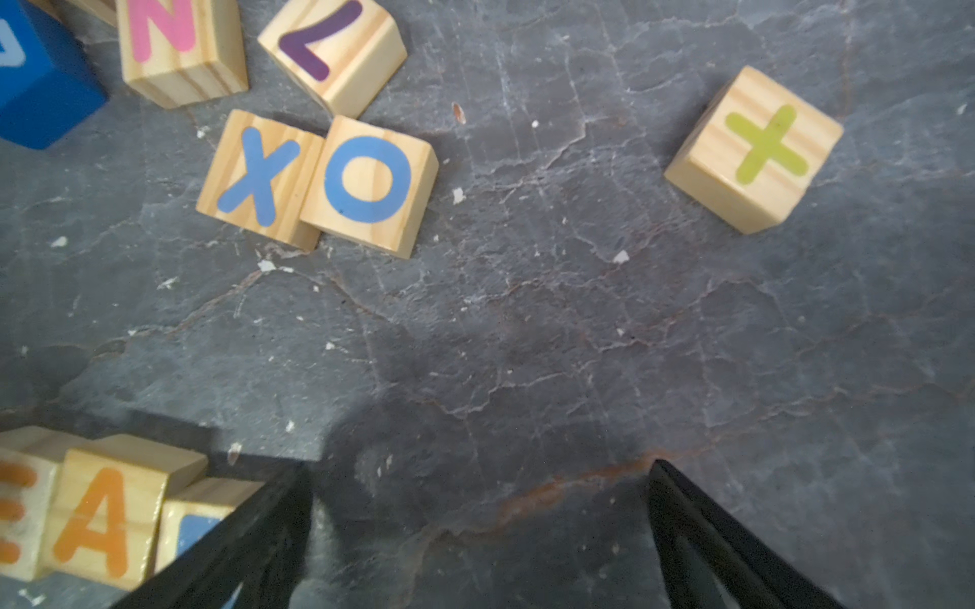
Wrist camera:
Could the gripper sweep through the whole right half of the photo and hit the block at (756, 148)? -> yes
If the cube at (377, 168) is tapped gently on its right side as the camera sees it, so it shifts a bit, are the block at (756, 148) and the cube at (377, 168) closer together or further apart afterwards? -> further apart
